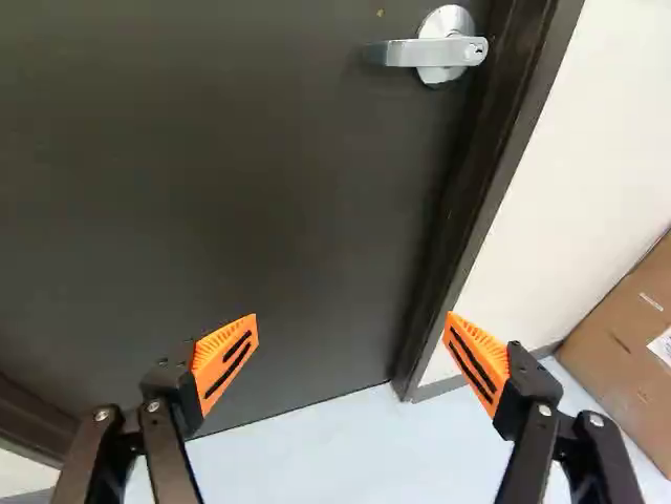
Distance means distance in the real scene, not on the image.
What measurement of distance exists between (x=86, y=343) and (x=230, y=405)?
0.430m

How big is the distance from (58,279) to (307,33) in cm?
52.7

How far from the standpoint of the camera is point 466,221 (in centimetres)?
44.3

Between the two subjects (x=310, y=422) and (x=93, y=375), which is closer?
(x=93, y=375)

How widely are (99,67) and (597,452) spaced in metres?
0.488

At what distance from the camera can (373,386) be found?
3.160ft

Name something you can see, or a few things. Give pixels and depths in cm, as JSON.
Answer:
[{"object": "silver lever handle", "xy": [411, 54], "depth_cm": 26.7}]

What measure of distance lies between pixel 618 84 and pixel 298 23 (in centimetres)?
46.5

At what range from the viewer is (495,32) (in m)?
0.318

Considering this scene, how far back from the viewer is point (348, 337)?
2.306ft

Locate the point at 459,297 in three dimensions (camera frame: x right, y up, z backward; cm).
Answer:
(27.1, -8.1, -58.5)

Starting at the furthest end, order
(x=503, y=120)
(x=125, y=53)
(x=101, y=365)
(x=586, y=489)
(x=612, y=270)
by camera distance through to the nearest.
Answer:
1. (x=612, y=270)
2. (x=101, y=365)
3. (x=503, y=120)
4. (x=125, y=53)
5. (x=586, y=489)

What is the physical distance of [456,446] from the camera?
2.630 feet

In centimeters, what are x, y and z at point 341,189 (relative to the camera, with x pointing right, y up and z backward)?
(-0.5, 12.2, -41.9)

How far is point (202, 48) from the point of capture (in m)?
0.273

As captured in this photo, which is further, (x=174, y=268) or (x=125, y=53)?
(x=174, y=268)

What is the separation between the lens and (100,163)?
31.9cm

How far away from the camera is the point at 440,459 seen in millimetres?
776
